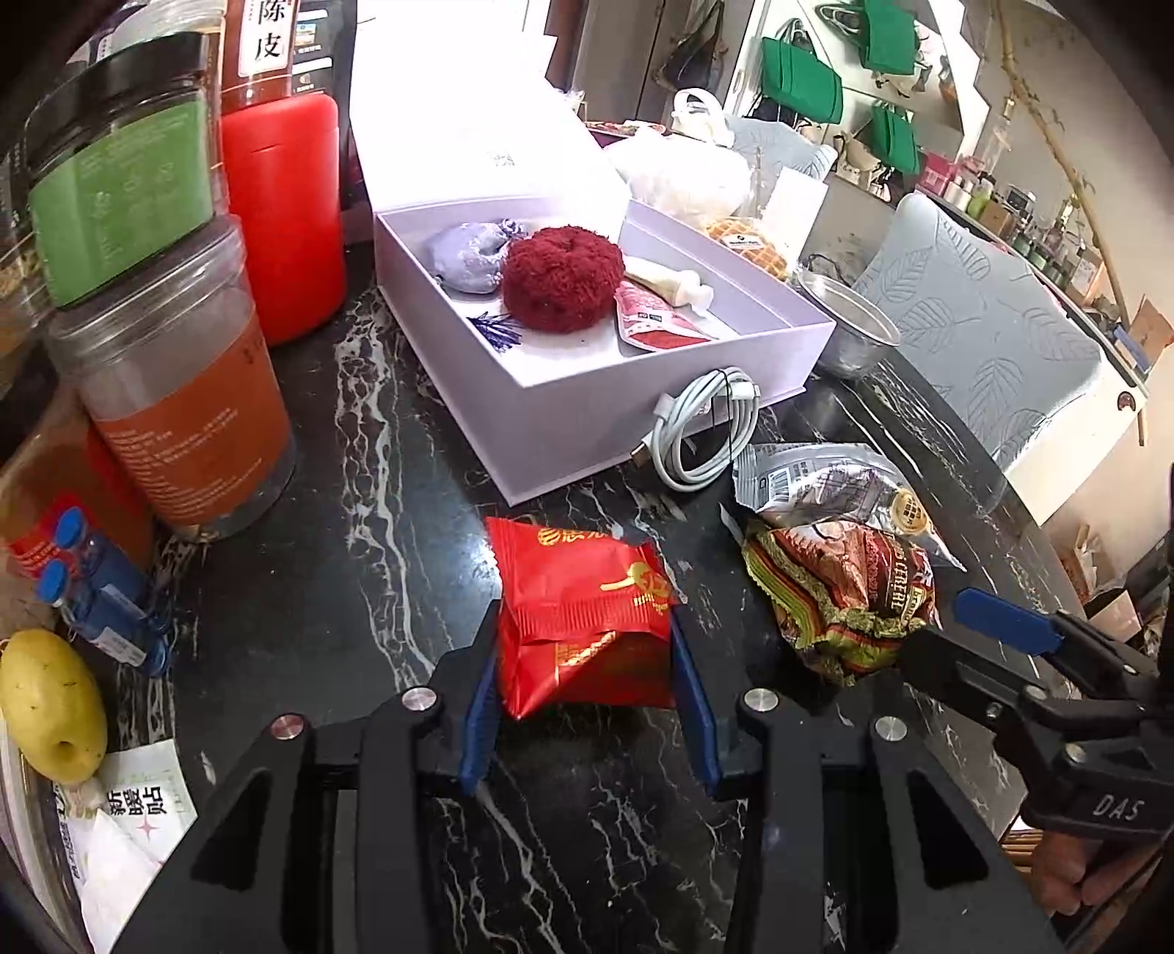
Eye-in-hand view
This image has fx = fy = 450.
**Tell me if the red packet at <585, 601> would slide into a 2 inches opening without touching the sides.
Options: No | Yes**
Yes

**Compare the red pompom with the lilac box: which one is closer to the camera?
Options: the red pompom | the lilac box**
the lilac box

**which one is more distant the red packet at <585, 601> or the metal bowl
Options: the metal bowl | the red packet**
the metal bowl

